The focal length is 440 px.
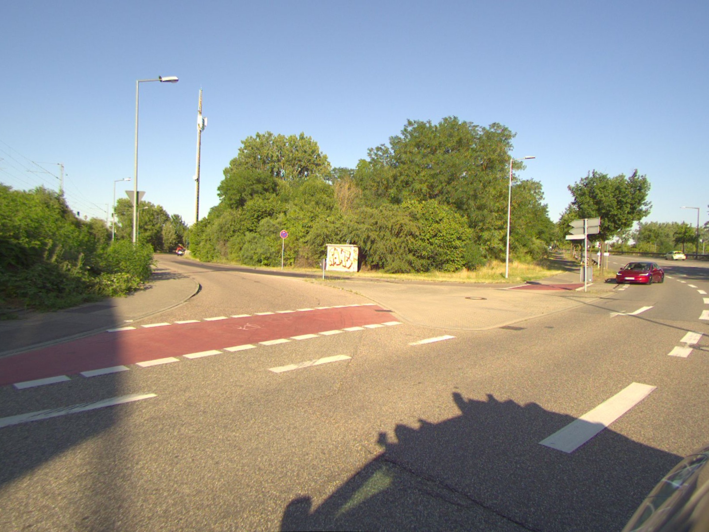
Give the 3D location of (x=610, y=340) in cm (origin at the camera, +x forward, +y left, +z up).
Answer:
(883, -489, -138)

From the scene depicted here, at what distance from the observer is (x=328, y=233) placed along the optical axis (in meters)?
36.4

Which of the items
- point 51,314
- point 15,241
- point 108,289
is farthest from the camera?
point 108,289

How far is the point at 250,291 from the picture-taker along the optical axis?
15396 mm

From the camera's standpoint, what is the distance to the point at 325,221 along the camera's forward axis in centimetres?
3614

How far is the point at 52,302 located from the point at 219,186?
4226cm

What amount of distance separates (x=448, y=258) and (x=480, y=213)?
6.65m

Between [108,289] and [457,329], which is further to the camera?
[108,289]

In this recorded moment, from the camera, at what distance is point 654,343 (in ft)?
28.4

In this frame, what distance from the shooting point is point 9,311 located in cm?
837

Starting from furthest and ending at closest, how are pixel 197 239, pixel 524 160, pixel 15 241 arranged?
pixel 197 239 > pixel 524 160 > pixel 15 241

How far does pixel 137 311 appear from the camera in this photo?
32.5ft

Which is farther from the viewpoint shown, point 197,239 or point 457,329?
point 197,239

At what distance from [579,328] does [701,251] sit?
8665cm

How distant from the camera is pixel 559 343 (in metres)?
8.38

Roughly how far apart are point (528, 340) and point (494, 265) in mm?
31434

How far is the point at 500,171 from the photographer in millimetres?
43088

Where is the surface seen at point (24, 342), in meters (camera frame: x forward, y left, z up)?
(6.75, 5.33, -1.18)

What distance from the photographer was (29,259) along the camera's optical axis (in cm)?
1095

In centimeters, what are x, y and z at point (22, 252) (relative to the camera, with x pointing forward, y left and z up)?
(1080, 860, 33)

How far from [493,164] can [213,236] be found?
31.6 meters

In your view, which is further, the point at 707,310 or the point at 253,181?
the point at 253,181

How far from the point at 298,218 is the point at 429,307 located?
1138 inches
